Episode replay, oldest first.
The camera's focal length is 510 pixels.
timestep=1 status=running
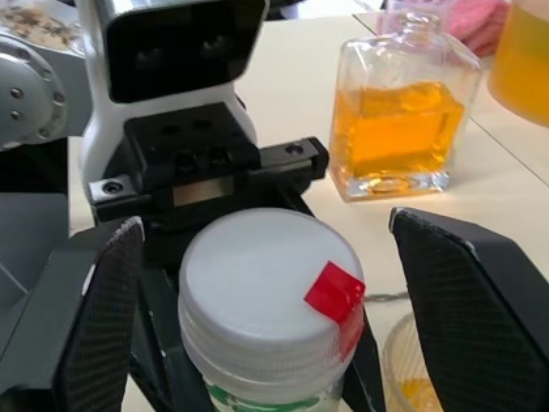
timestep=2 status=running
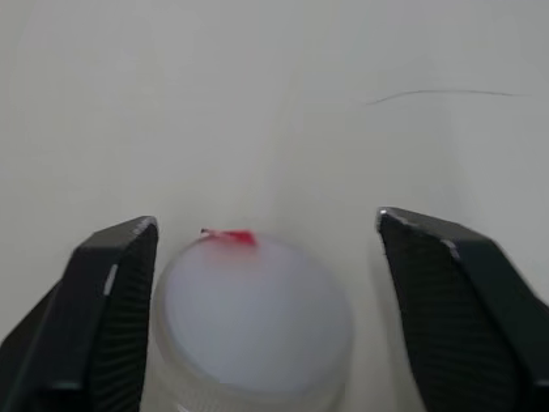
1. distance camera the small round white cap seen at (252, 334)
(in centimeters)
8.8 centimetres
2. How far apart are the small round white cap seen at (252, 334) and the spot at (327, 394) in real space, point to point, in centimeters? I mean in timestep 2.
1.8 centimetres
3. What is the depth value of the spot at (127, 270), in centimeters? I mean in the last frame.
7.5 centimetres
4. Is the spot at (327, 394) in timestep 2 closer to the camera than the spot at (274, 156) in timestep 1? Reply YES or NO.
YES
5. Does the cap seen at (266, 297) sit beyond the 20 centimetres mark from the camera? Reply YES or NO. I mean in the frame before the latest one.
NO
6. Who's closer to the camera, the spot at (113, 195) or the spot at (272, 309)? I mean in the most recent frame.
the spot at (272, 309)
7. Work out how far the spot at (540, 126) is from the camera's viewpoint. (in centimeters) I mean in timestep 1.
54.2 centimetres
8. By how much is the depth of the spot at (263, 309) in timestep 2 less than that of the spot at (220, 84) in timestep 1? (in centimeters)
5.7 centimetres
